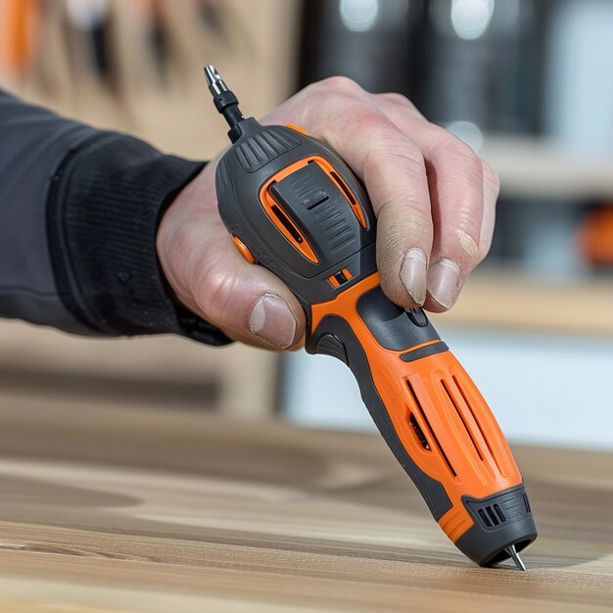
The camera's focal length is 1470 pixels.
Q: Quick question, how long is the cordless screwdriver in m?
A: Best guess, 0.230 meters.
